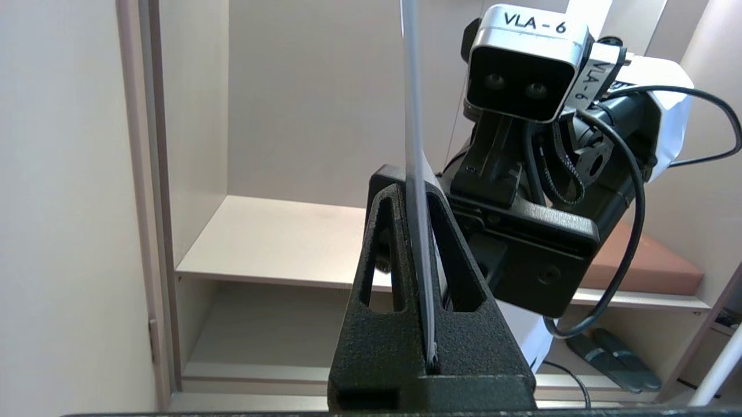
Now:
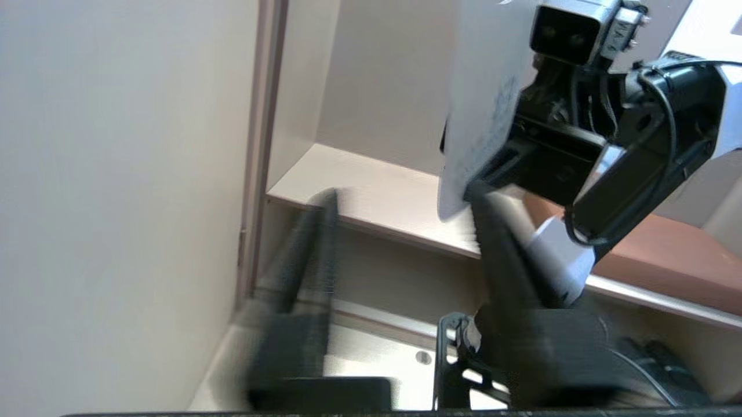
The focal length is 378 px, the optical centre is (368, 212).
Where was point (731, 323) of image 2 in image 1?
[662, 304]
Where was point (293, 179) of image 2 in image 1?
[207, 245]
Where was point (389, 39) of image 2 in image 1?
[290, 76]
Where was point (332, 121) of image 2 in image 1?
[243, 170]
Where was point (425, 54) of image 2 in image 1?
[332, 87]
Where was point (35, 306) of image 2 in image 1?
out of view
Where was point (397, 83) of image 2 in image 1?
[307, 120]
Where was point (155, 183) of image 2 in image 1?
out of view
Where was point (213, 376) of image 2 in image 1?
out of view
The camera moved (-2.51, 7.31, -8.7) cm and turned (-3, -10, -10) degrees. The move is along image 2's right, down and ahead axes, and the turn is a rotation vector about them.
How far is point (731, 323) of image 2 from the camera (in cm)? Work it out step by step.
Same point in image 1: (662, 304)
Lens distortion: too large to triangulate
Depth by eye ≈ 103.4 cm
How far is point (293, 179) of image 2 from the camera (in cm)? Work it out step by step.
Same point in image 1: (207, 245)
Lens distortion: small
Corrected for the turn = (207, 245) rotated by (3, 10, 10) degrees = (279, 203)
Shift in y = 203 − 179 = 24 px
Pixels from centre = 203 − 212 = -9 px
Depth = (focal length × move down − pixels from centre × move ahead) / shift = (378 × 7.31 − (-9) × (-8.7)) / 24 = (2763.18 − 78.3) / 24 = 2684.88 / 24 = 111.9 cm
